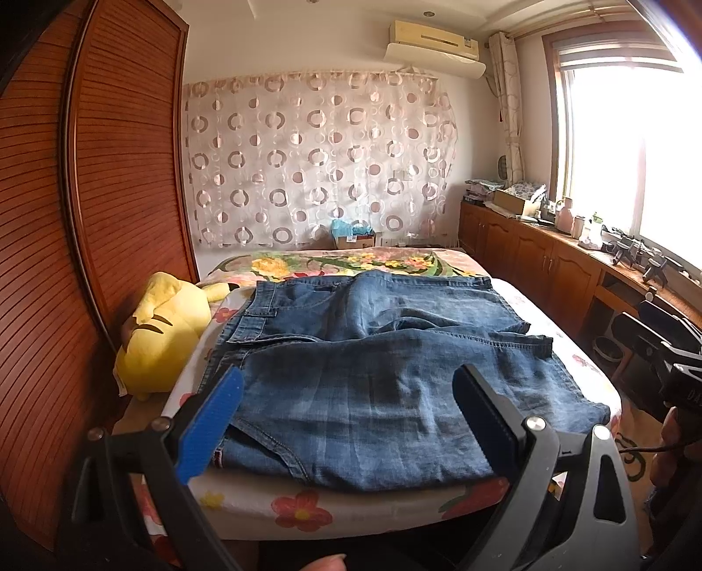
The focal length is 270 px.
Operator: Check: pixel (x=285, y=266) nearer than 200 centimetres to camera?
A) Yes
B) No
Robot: A
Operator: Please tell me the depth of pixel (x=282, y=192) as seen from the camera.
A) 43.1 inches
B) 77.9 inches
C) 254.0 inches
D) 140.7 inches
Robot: B
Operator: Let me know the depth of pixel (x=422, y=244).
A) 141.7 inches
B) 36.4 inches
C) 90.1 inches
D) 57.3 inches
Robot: C
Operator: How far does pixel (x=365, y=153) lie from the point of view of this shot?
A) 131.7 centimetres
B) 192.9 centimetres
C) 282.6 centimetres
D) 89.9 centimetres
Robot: B
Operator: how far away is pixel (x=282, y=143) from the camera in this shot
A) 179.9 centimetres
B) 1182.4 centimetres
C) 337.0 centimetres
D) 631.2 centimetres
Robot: A
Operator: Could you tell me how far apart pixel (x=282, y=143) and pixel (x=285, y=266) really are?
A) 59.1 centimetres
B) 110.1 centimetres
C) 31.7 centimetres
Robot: B
